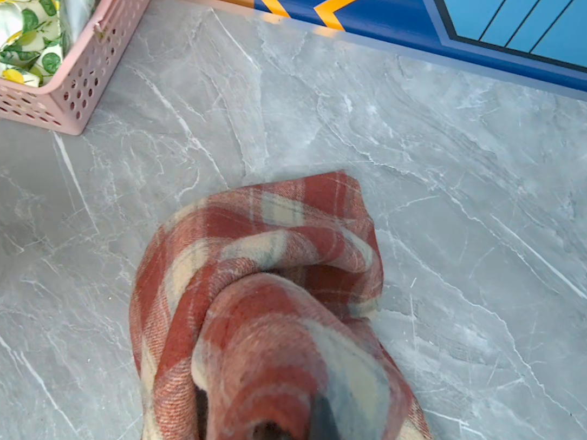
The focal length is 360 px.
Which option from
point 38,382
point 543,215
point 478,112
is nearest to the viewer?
point 38,382

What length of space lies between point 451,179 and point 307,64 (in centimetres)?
22.9

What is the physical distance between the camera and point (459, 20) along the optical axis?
1.561 feet

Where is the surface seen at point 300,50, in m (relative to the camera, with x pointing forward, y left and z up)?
(0.481, -0.009, 0.213)

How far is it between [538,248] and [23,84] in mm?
551

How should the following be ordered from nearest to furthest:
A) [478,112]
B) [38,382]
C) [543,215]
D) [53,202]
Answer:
[38,382] → [53,202] → [543,215] → [478,112]

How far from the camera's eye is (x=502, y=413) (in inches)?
13.71

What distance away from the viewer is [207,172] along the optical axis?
409 millimetres

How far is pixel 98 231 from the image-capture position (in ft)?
1.235

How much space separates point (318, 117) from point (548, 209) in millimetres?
294

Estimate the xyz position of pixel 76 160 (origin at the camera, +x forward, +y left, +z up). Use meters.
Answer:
(0.401, 0.237, 0.061)

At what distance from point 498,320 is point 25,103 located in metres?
0.521

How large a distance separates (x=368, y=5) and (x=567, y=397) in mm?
486

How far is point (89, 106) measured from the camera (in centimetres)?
41.0

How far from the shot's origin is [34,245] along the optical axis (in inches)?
14.42

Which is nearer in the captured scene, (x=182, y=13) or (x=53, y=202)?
(x=53, y=202)

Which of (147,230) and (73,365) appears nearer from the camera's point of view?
(73,365)

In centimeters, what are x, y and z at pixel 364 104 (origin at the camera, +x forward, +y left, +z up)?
(46.0, -9.1, 13.9)

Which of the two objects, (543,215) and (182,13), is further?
(182,13)

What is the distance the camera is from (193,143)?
42.0 centimetres

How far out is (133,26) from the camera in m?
0.458

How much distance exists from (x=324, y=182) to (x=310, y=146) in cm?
5.3

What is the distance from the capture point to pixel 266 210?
1.187 feet
